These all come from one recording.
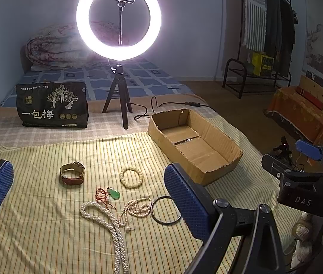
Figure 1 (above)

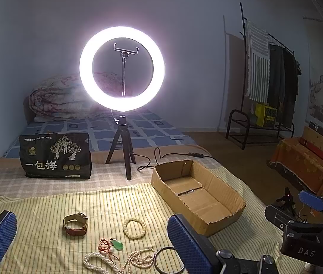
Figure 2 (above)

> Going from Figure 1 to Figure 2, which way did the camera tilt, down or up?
up
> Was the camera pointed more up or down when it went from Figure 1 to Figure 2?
up
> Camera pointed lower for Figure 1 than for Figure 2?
yes
